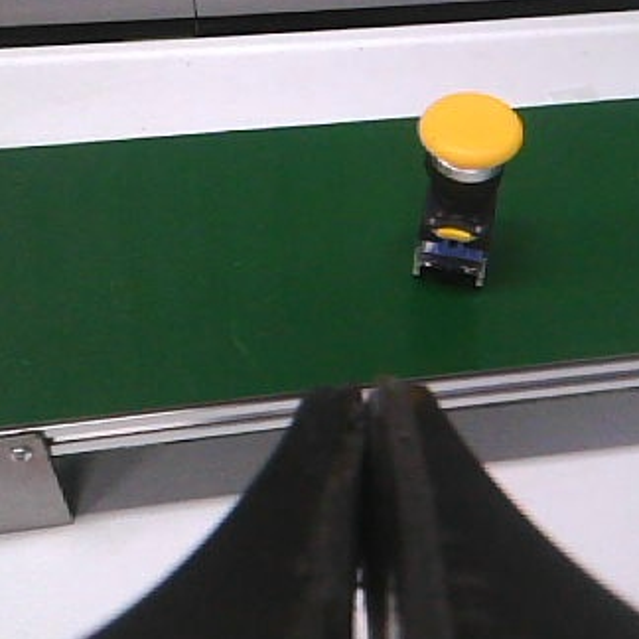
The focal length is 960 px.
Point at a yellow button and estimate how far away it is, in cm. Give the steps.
Position in the image: (470, 129)
Edge pixels: (419, 131), (521, 131)
Apparent span = 521 - 419 = 102 px
True span ≈ 3.6 cm
Depth = focal length · true span / apparent span = 960 · 3.6 / 102 = 33.9 cm
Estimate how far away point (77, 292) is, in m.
0.385
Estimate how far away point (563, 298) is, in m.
0.390
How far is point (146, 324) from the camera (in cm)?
37.6
